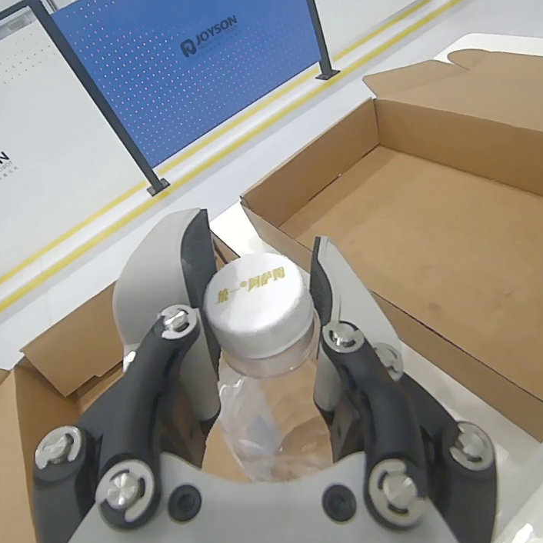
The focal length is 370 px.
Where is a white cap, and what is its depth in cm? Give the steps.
Pixel: (257, 301)
Edges: (239, 258), (284, 372)
Span in pixels = √((284 - 239)² + (372 - 258)²) = 123 px
Physical span ≈ 4.0 cm
Depth = focal length · physical span / span in pixels = 370 · 4.0 / 123 = 12.0 cm
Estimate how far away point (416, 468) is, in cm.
6.2
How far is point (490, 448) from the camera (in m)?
0.070
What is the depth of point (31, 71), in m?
1.784
